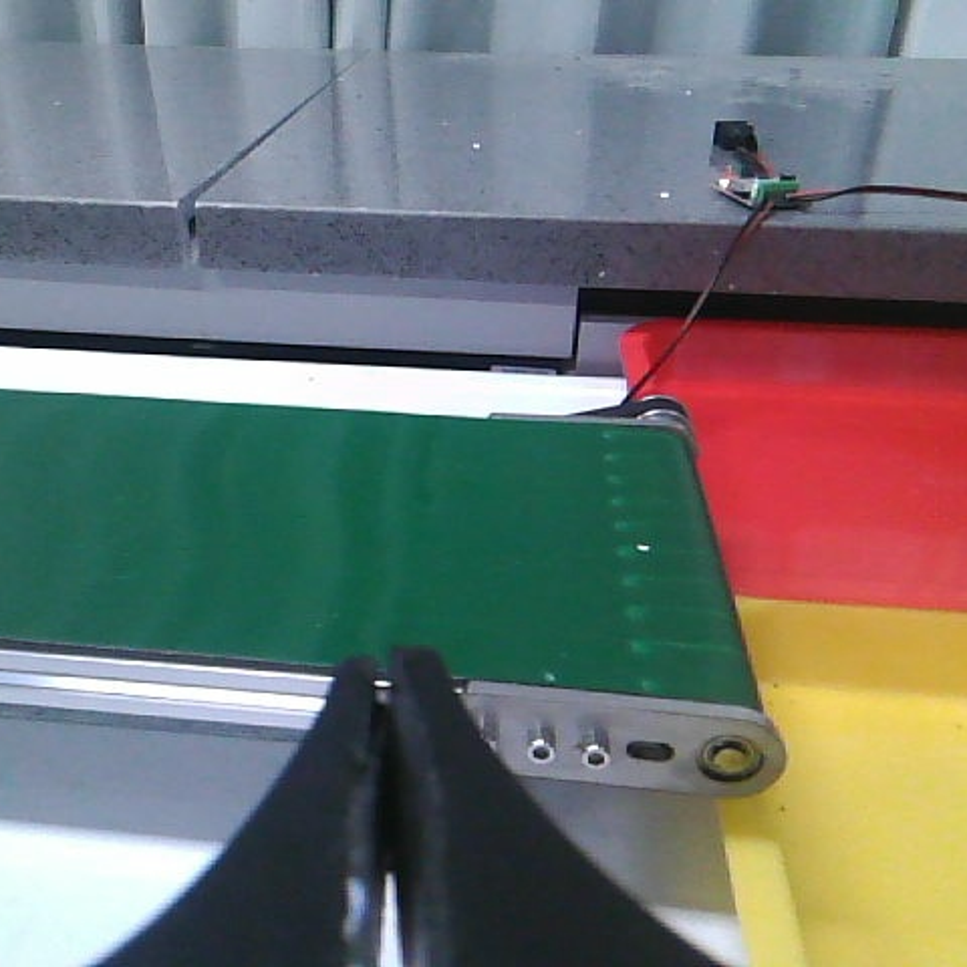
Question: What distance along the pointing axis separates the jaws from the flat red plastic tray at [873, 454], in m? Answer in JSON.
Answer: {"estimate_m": 0.364}

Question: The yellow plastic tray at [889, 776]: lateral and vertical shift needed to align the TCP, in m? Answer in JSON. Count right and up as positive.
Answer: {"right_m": 0.157, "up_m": -0.134}

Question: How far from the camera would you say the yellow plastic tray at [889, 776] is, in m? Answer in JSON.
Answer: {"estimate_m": 0.317}

